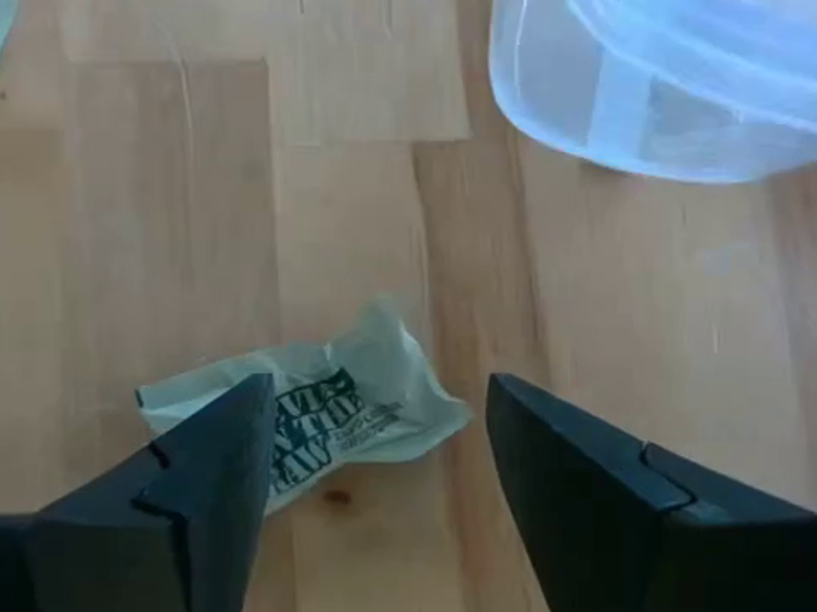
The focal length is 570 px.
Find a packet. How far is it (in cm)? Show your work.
Pixel: (368, 412)
Opposite edges: (281, 347), (328, 474)
Size in the image = √((328 - 281)² + (474 - 347)²) = 135 px
Physical size ≈ 2.7 cm
Depth = focal length × physical size / size in the image = 570 × 2.7 / 135 = 11.4 cm
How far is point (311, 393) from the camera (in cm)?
11.3
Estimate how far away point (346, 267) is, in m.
0.119
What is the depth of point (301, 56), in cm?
12.4
